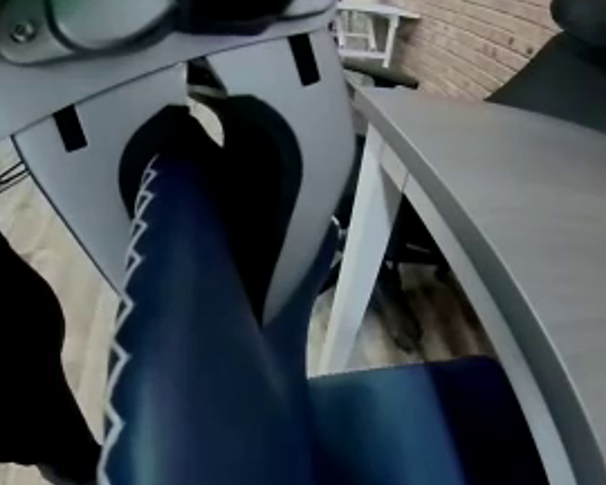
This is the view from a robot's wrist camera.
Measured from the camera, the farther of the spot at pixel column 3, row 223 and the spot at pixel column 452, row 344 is the spot at pixel column 3, row 223.
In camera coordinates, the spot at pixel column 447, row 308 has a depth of one hundred fifteen centimetres.
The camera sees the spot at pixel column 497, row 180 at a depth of twenty-nine centimetres.
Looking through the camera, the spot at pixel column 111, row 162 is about nine centimetres away.
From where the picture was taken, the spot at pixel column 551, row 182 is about thirty-one centimetres away.
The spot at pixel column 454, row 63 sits one hundred forty-six centimetres from the camera.
